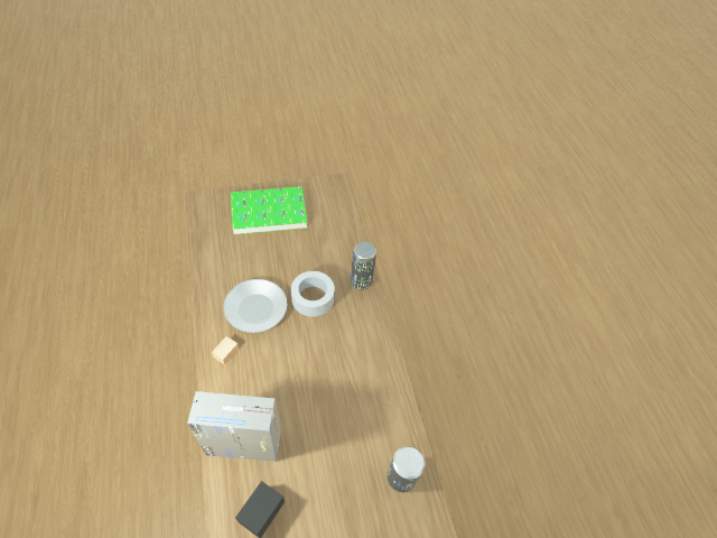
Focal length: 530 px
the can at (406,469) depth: 1.06 meters.
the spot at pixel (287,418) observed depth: 1.23 meters.
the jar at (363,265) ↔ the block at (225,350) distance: 0.40 meters.
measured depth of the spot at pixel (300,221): 1.55 meters.
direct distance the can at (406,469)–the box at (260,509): 0.30 meters.
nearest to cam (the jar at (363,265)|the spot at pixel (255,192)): The jar at (363,265).
